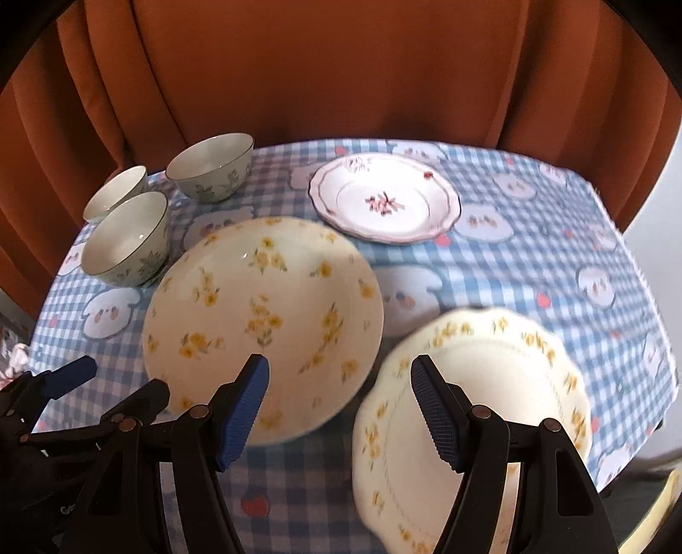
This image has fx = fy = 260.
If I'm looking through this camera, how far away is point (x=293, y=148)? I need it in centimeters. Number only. 39.8
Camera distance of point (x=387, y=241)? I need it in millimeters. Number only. 238
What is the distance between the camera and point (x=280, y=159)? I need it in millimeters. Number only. 382
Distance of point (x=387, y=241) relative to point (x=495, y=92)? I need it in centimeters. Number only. 38.3
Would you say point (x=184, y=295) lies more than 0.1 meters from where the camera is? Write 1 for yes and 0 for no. 1
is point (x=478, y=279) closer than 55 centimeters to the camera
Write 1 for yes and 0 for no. 1
